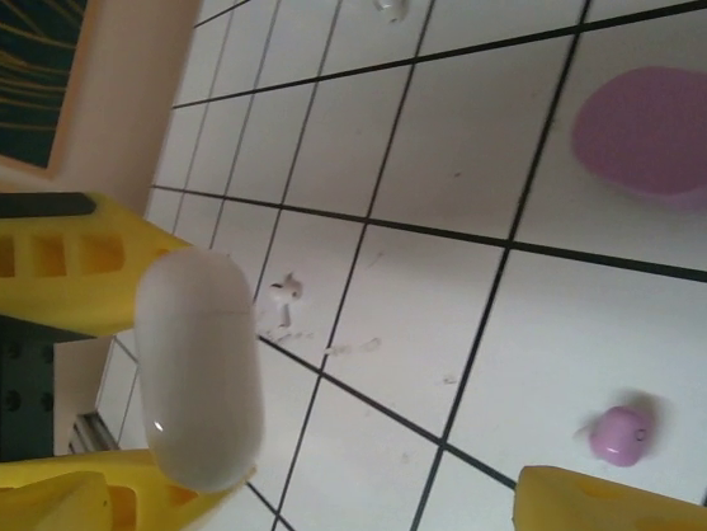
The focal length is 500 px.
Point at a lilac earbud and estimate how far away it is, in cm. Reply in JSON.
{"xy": [621, 432], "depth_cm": 17.4}
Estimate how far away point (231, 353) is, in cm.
9.2
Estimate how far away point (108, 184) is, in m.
0.67
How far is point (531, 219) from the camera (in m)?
0.23
